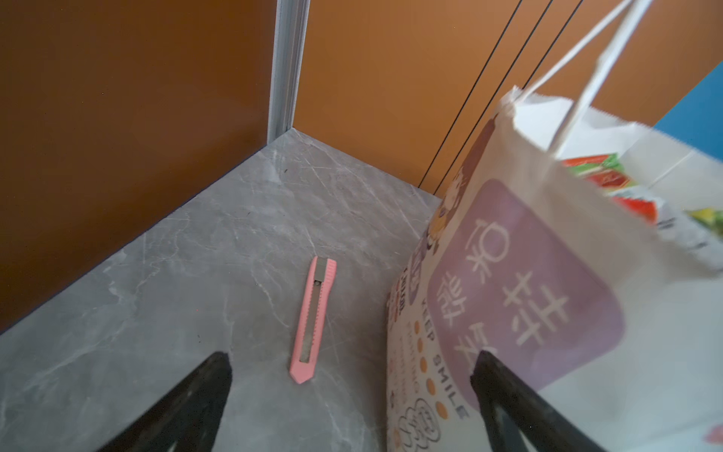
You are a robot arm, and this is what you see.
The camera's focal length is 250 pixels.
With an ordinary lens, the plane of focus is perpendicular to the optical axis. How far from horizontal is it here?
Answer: ~49 degrees
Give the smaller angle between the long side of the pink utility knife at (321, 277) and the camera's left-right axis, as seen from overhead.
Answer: ~84 degrees
